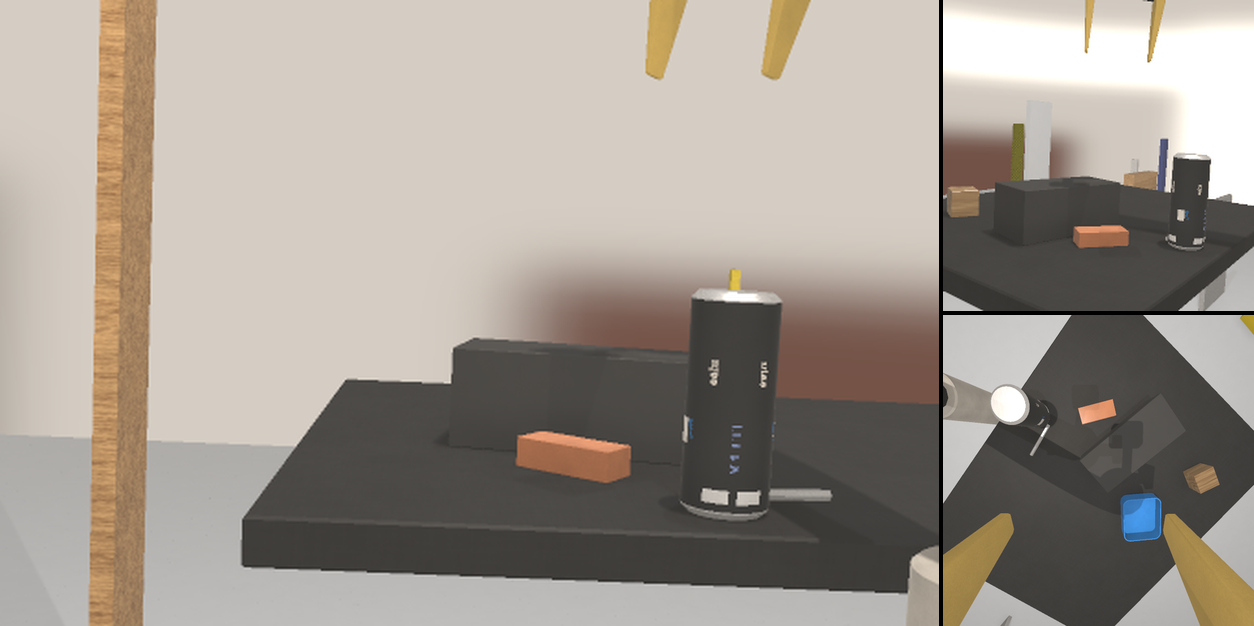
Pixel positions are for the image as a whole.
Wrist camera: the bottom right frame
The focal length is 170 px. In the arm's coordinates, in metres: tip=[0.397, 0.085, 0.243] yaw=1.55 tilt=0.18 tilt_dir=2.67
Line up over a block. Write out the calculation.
Block: at (1097, 411)
Going straight down, the gripper lands at: (1088, 465)
Gap right in the image ≈ 0.021 m
Gap up in the image ≈ 0.098 m
Image right, in the arm's axes = (cos(yaw), sin(yaw)) = (cos(1.55), sin(1.55)) = (0.021, 1.000)
Image up, in the arm's axes = (-sin(yaw), cos(yaw)) = (-1.000, 0.021)
Move = gap right × image right + gap up × image up = 0.021 × (0.021, 1.000) + 0.098 × (-1.000, 0.021) = (-0.098, 0.023) m
Goal = tip + move = (0.397, 0.085) + (-0.098, 0.023) = (0.299, 0.108) m
Distance to move = √((-0.098)² + 0.023²) = 0.101 m
Lined up already (within 0.02 m)? 0.101 ≥ 0.02, so no
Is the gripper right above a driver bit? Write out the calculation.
Driver bit: at (1039, 440)
Going straight down, the gripper lands at: (1088, 465)
Gap right in the image ≈ -0.103 m
Gap up in the image ≈ 0.043 m
Image right, in the arm's axes = (cos(yaw), sin(yaw)) = (cos(1.55), sin(1.55)) = (0.021, 1.000)
Image up, in the arm's axes = (-sin(yaw), cos(yaw)) = (-1.000, 0.021)
Move = gap right × image right + gap up × image up = -0.103 × (0.021, 1.000) + 0.043 × (-1.000, 0.021) = (-0.045, -0.102) m
Goal = tip + move = (0.397, 0.085) + (-0.045, -0.102) = (0.352, -0.017) m
Distance to move = √((-0.045)² + (-0.102)²) = 0.111 m
Lined up (within 0.02 m)? 0.111 ≥ 0.02, so no
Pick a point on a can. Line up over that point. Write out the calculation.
Can: at (1018, 407)
Going straight down, the gripper lands at: (1088, 465)
Gap right in the image ≈ -0.093 m
Gap up in the image ≈ 0.091 m
Image right, in the arm's axes = (cos(yaw), sin(yaw)) = (cos(1.55), sin(1.55)) = (0.021, 1.000)
Image up, in the arm's axes = (-sin(yaw), cos(yaw)) = (-1.000, 0.021)
Move = gap right × image right + gap up × image up = -0.093 × (0.021, 1.000) + 0.091 × (-1.000, 0.021) = (-0.093, -0.091) m
Goal = tip + move = (0.397, 0.085) + (-0.093, -0.091) = (0.304, -0.006) m
Distance to move = √((-0.093)² + (-0.091)²) = 0.130 m
Lined up already (within 0.02 m)? 0.130 ≥ 0.02, so no
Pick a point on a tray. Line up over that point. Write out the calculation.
Tray: at (1140, 516)
Going straight down, the gripper lands at: (1088, 465)
Gap right in the image ≈ 0.126 m
Gap up in the image ≈ -0.145 m
Image right, in the arm's axes = (cos(yaw), sin(yaw)) = (cos(1.55), sin(1.55)) = (0.021, 1.000)
Image up, in the arm's axes = (-sin(yaw), cos(yaw)) = (-1.000, 0.021)
Move = gap right × image right + gap up × image up = 0.126 × (0.021, 1.000) + (-0.145) × (-1.000, 0.021) = (0.148, 0.123) m
Goal = tip + move = (0.397, 0.085) + (0.148, 0.123) = (0.545, 0.208) m
Distance to move = √(0.148² + 0.123²) = 0.192 m
Lined up already (within 0.02 m)? 0.192 ≥ 0.02, so no
